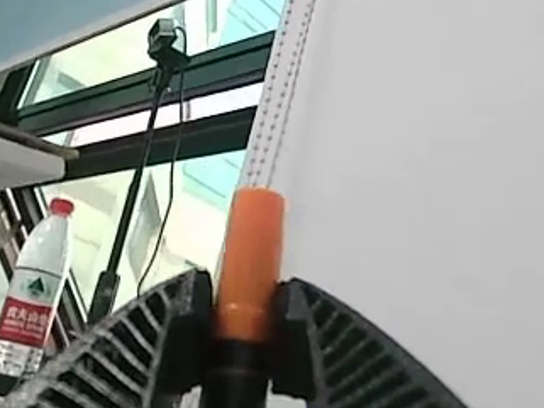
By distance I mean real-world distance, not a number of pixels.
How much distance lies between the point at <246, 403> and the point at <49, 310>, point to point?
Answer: 89 cm
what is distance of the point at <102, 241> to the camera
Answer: 124 cm
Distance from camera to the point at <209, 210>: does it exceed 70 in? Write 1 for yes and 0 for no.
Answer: 0
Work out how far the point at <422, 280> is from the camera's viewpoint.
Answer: 55 cm
